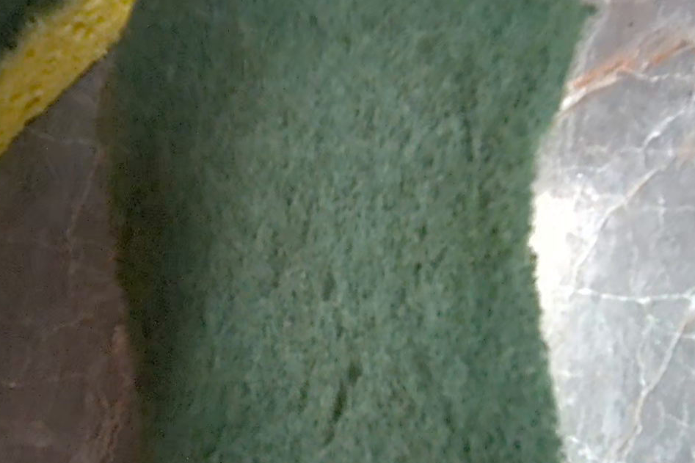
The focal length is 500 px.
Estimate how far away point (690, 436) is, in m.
0.096
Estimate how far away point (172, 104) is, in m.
0.075
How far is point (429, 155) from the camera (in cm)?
7.3
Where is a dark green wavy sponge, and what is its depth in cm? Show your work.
Pixel: (332, 92)
Edges: (130, 323), (543, 345)
Span in pixels = sqrt((543 - 130)^2 + (345 - 323)^2) = 414 px
Real span: about 6.1 cm
Distance from the camera = focal length * real span / span in pixels = 500 * 6.1 / 414 = 7.4 cm
